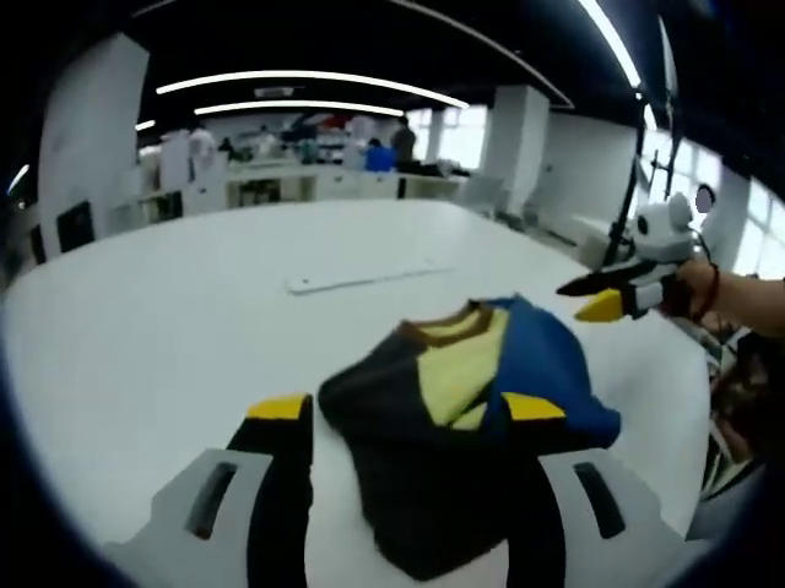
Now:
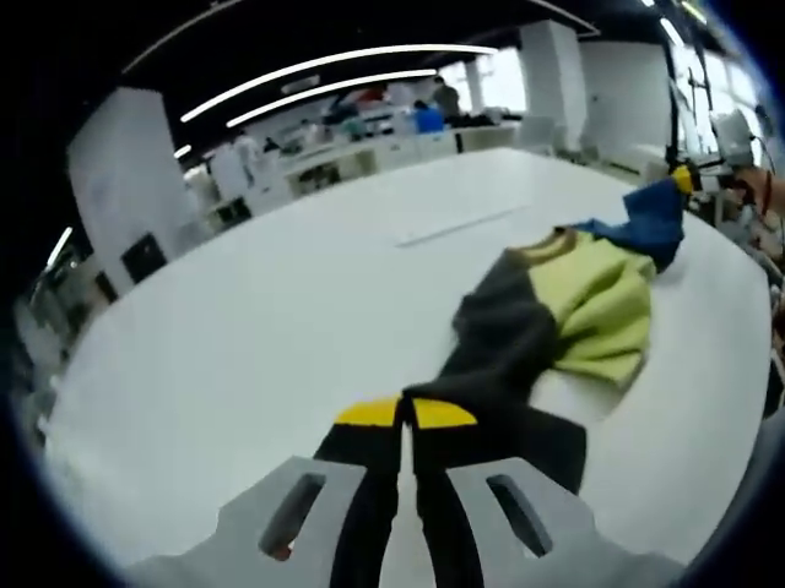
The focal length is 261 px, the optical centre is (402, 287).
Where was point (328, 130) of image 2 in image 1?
[284, 146]
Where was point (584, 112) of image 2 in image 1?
[534, 179]
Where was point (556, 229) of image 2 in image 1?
[470, 303]
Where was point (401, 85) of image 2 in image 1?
[366, 118]
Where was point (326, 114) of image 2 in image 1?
[287, 129]
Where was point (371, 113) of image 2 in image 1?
[328, 139]
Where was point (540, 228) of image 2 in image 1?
[458, 296]
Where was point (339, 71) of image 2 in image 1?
[313, 89]
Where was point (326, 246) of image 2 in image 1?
[226, 273]
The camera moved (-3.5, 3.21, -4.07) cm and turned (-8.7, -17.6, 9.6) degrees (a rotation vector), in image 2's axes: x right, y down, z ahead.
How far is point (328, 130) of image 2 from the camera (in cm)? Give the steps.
In image 1: (284, 146)
Lens distortion: too large to triangulate
Depth ≈ 480.4 cm
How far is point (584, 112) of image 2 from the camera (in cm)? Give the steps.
In image 1: (534, 179)
Lens distortion: too large to triangulate
Depth ≈ 258.0 cm
